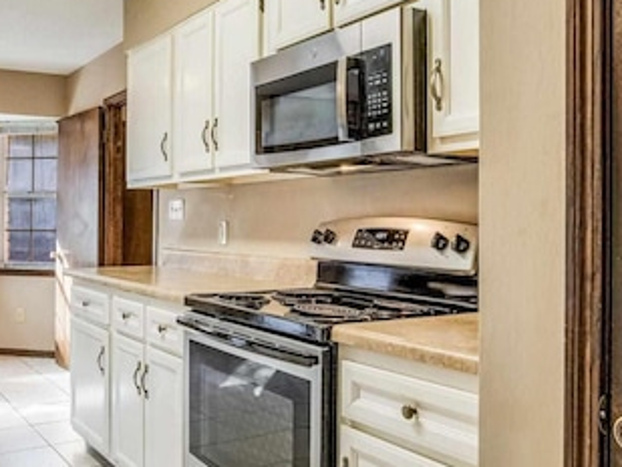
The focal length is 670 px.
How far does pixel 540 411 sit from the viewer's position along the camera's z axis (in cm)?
105

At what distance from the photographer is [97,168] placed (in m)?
4.46

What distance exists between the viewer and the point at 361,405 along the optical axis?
64.2 inches

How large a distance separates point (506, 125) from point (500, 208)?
0.42 ft

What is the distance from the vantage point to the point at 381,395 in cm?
158

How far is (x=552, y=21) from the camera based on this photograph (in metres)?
1.03

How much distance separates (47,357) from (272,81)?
3921mm

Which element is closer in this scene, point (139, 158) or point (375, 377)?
point (375, 377)

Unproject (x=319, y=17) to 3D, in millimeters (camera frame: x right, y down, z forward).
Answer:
(15, -709, 2241)

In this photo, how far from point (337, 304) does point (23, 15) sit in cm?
269

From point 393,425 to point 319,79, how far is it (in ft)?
3.68

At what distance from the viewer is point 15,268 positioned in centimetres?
528

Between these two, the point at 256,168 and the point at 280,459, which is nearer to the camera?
the point at 280,459

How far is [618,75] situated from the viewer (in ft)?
3.17

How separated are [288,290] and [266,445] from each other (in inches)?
28.5

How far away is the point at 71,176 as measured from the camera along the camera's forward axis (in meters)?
4.80

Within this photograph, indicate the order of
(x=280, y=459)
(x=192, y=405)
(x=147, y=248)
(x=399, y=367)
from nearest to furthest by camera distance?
1. (x=399, y=367)
2. (x=280, y=459)
3. (x=192, y=405)
4. (x=147, y=248)

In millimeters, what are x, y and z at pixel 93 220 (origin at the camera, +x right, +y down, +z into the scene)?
(-1512, -91, 4465)

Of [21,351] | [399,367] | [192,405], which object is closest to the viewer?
[399,367]

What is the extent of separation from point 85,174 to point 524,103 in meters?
4.03

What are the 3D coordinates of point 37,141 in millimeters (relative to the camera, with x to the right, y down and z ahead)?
(-2308, -777, 5341)

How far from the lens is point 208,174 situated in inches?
110

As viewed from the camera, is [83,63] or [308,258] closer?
[308,258]
